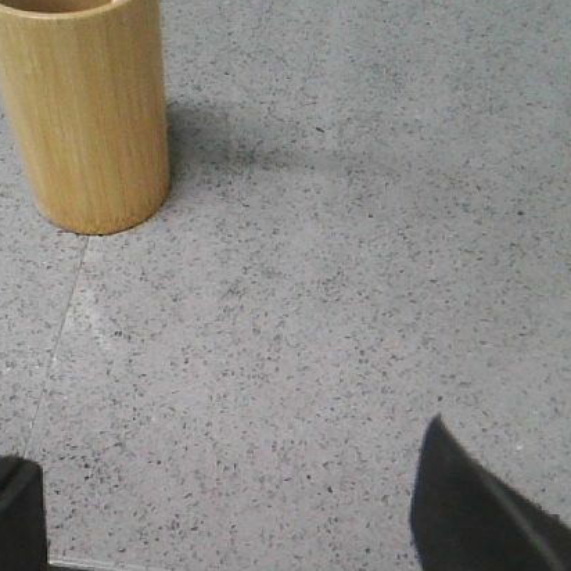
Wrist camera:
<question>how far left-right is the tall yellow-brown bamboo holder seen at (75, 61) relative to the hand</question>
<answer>Left 2.4 in</answer>
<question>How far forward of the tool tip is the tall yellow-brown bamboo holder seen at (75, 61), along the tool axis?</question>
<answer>8.0 in</answer>
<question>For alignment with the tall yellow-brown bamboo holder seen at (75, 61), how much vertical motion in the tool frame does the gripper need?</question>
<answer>Up 2.7 in</answer>
